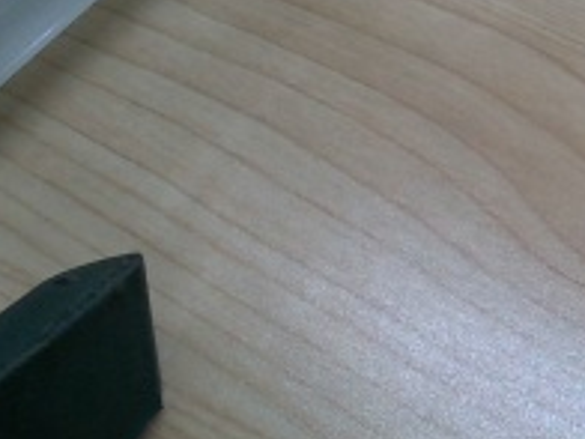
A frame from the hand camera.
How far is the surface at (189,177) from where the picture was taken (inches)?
5.7
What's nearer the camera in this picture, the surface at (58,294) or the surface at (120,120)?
surface at (58,294)
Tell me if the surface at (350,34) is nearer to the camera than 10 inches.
yes
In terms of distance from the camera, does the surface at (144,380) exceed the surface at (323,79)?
no
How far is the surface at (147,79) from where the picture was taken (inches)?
6.2
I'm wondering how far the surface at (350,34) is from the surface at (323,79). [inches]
0.6
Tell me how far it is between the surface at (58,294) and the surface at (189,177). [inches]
2.5
